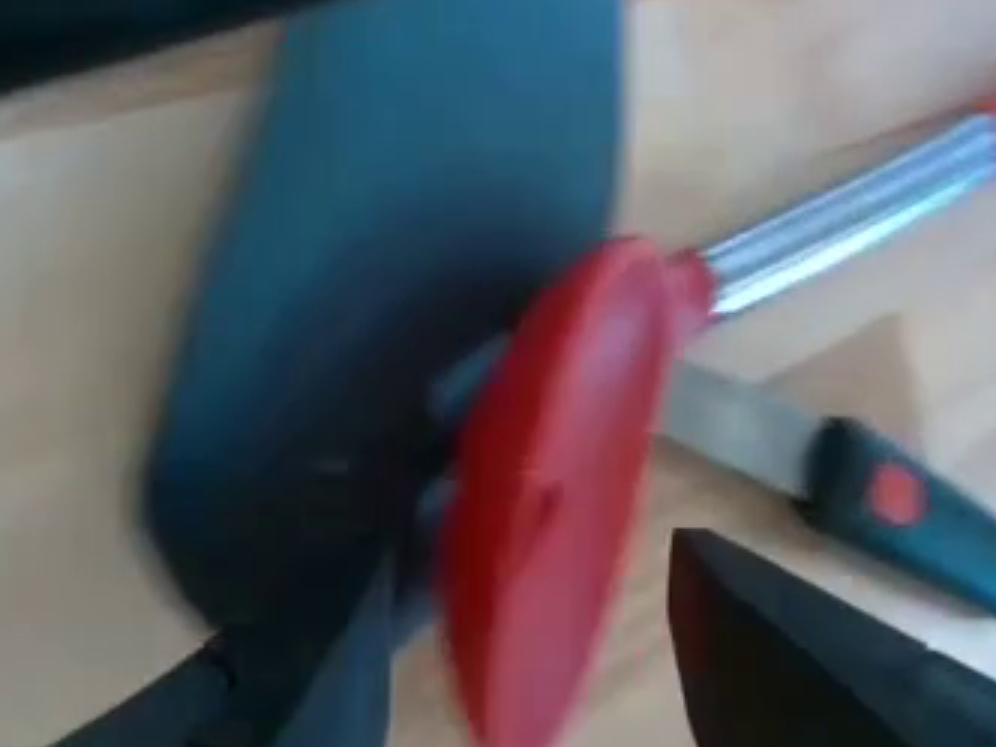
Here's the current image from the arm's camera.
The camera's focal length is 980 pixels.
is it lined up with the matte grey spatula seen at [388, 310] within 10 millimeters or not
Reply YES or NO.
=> NO
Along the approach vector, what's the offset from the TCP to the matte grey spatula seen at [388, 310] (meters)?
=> Close to 0.064 meters.
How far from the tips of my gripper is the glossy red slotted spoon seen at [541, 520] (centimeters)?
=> Around 0.9 centimeters to the glossy red slotted spoon seen at [541, 520].
